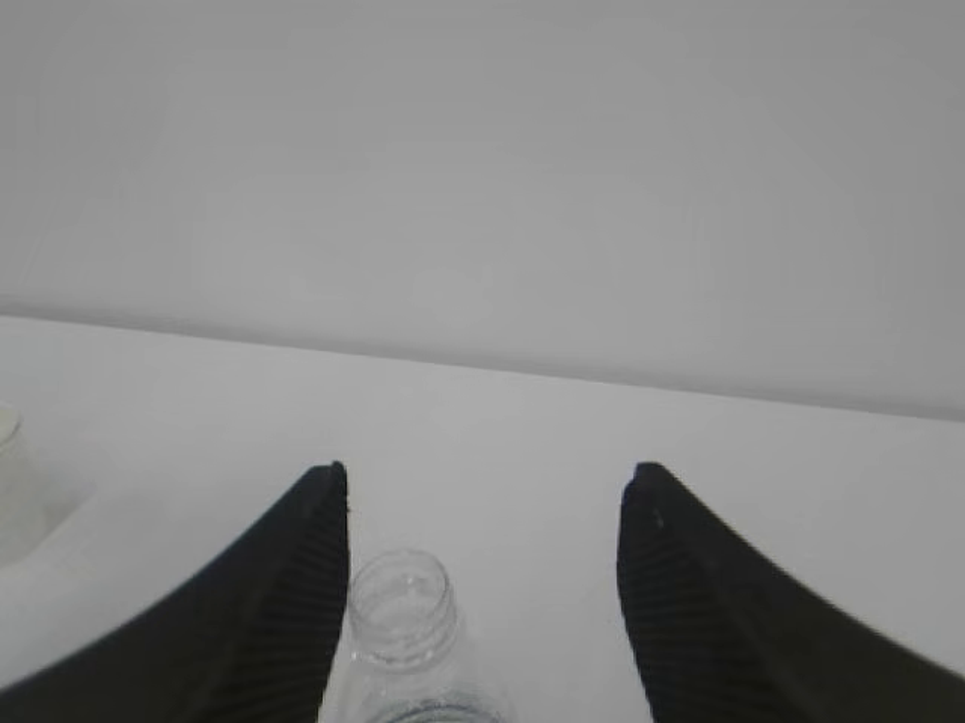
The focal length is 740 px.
the white paper cup at pixel (21, 490) distance from viewpoint ... 17.8 inches.
L/R offset to the white paper cup at pixel (21, 490) ... 10.7 inches to the left.
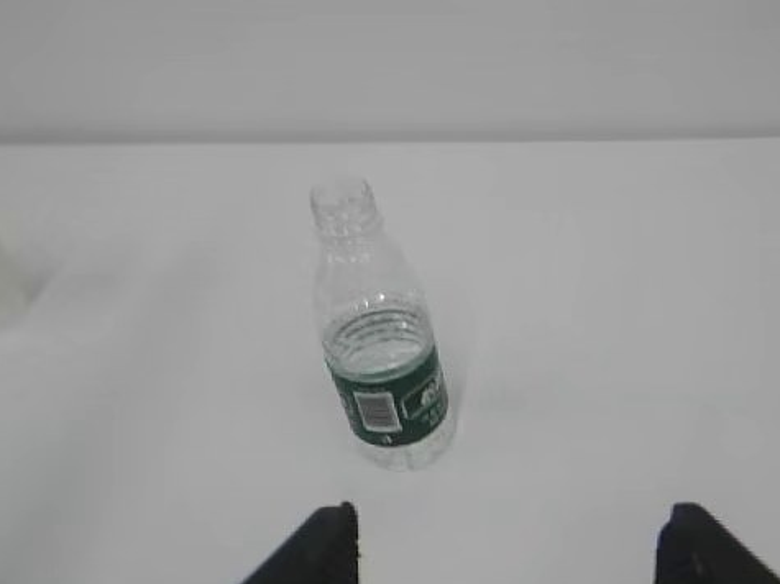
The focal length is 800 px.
the bottle at pixel (371, 315) distance from viewpoint ... 15.2 inches.
L/R offset to the bottle at pixel (371, 315) ... 2.3 inches to the left.
